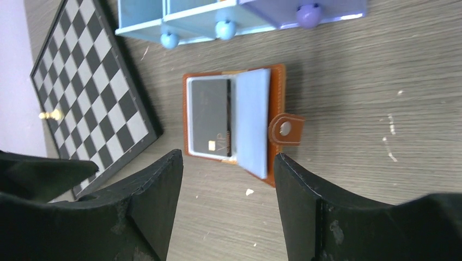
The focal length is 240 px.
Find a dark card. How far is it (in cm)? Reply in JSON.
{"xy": [211, 91], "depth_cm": 26.2}
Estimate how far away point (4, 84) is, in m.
0.57
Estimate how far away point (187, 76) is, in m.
0.29
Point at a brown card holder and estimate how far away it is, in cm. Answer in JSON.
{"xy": [284, 122], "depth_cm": 15.4}
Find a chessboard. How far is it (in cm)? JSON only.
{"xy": [87, 85], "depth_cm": 39.2}
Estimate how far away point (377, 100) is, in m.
0.19
